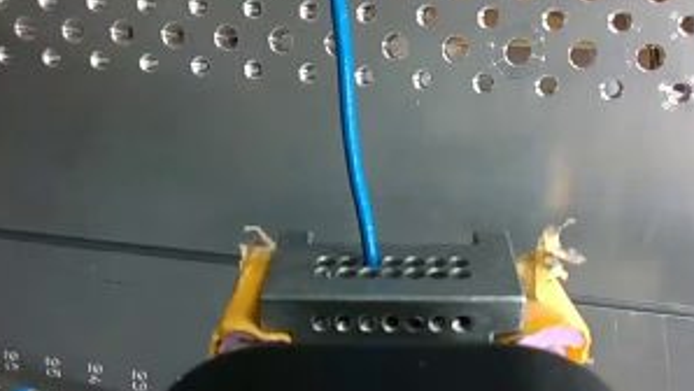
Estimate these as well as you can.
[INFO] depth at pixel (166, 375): 28.1 cm
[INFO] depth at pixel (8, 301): 29.5 cm
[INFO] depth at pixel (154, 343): 28.0 cm
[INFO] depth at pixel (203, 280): 26.9 cm
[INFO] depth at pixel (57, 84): 27.0 cm
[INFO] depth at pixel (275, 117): 24.8 cm
